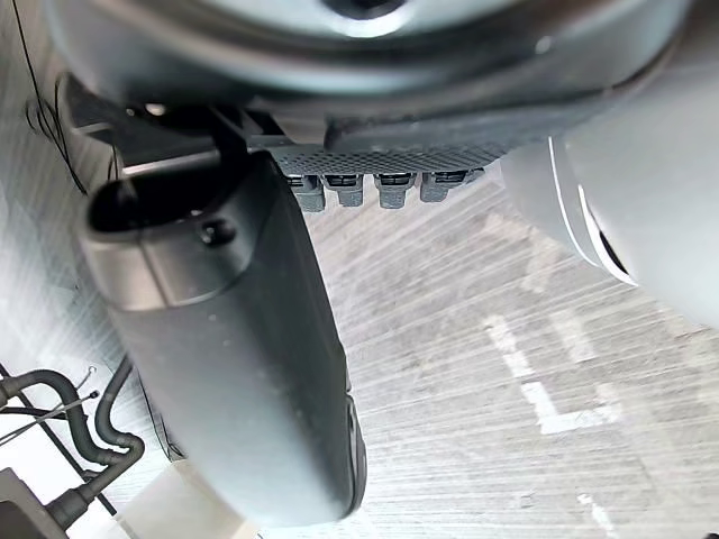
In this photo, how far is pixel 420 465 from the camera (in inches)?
37.45

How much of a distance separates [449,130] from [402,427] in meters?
0.97

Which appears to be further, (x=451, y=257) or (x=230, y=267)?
(x=451, y=257)

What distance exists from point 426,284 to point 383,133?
672mm

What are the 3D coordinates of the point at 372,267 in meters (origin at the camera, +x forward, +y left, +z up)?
(0.766, -0.014, 0.015)

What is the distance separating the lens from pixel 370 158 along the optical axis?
0.08 meters

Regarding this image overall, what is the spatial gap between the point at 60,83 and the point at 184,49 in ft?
4.77

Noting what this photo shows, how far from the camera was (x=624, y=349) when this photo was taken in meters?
0.60

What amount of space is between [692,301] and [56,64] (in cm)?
150.9

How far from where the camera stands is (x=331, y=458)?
0.08 m

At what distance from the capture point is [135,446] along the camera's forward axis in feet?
3.37

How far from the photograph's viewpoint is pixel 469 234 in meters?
0.64

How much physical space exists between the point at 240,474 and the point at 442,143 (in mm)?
77

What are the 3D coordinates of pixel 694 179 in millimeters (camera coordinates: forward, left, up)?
(78, -76, 22)

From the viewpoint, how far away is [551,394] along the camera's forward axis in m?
0.69

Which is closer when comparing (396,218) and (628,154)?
(628,154)

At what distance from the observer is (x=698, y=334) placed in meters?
0.54

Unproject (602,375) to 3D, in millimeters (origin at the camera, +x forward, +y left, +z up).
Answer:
(630, -436, -187)

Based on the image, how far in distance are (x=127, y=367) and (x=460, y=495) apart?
1.12 metres

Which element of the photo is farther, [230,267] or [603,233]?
[603,233]

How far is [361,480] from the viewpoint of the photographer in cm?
10.5

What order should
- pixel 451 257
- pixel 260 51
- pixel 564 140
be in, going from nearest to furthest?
1. pixel 260 51
2. pixel 564 140
3. pixel 451 257

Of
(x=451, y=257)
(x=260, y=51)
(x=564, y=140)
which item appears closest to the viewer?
(x=260, y=51)
